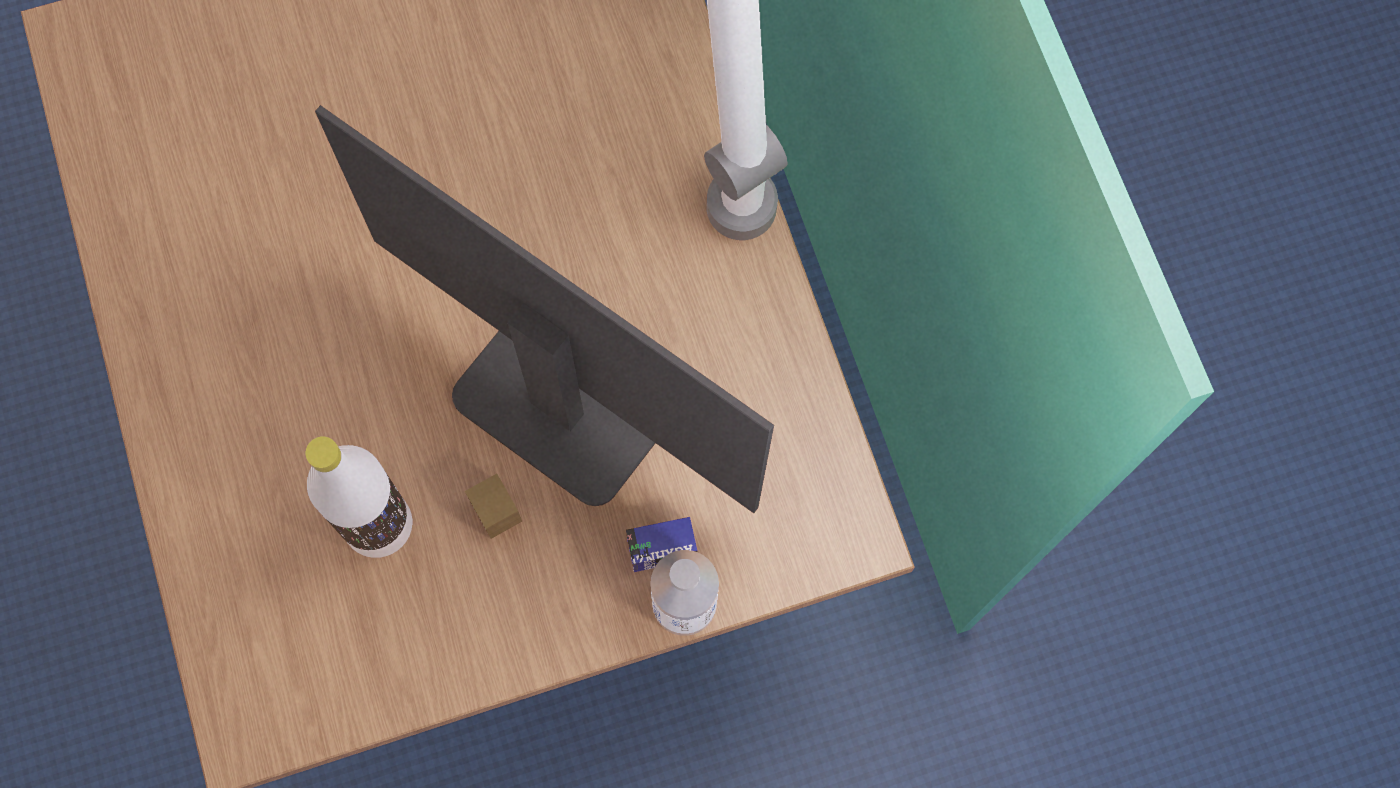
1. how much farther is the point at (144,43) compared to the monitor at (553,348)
40 centimetres
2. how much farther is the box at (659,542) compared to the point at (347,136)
26 centimetres
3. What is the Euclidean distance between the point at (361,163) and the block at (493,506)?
41 centimetres
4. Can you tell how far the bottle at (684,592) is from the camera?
169 centimetres
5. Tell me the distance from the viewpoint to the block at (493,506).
181 centimetres
